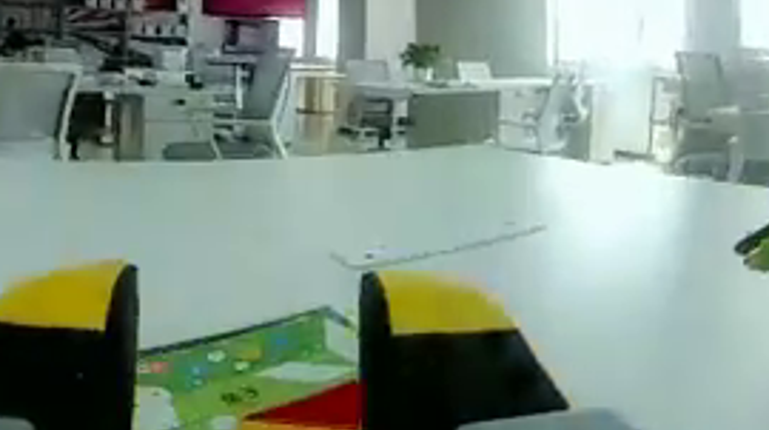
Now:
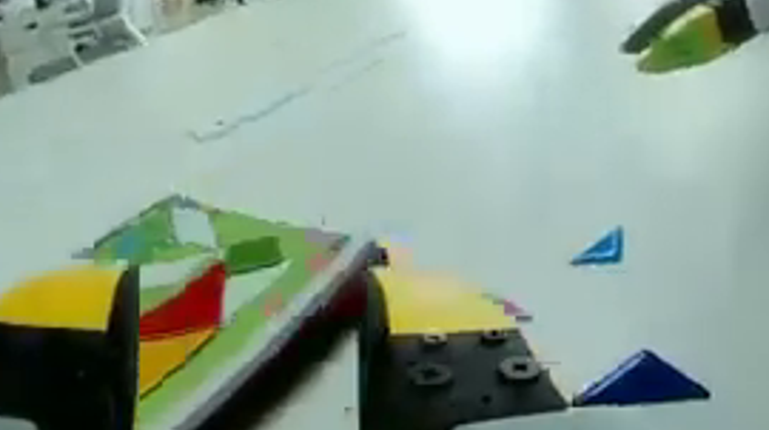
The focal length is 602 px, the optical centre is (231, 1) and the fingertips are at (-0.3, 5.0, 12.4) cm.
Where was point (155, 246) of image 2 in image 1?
[304, 348]
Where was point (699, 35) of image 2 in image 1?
out of view
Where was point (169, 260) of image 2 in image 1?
[316, 363]
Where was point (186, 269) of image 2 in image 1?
[332, 375]
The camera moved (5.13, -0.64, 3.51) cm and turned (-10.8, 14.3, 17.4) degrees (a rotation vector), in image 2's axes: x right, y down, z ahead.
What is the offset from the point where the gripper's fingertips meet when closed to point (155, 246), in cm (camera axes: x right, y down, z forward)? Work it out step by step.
In image 1: (304, 348)
Lens distortion: too large to triangulate
Depth ≈ 35.7 cm
Right of the camera ≈ -4.9 cm
Down from the camera ≈ 15.5 cm
From the fingertips = (right, down, depth) − fingertips = (-4.9, 15.5, 35.7) − (-0.3, 5.0, 12.4) = (-4.6, 10.5, 23.3) cm
If I closed now, would that point be between the fingertips? no
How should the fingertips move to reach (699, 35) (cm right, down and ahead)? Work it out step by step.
In image 1: out of view, so can't triangulate
Depth ≈ 23.7 cm
Right of the camera ≈ 23.7 cm
Down from the camera ≈ 1.7 cm
From the fingertips = (right, down, depth) − fingertips = (23.7, 1.7, 23.7) − (-0.3, 5.0, 12.4) = (24.0, -3.3, 11.3) cm
If I closed now, would that point be between the fingertips? no
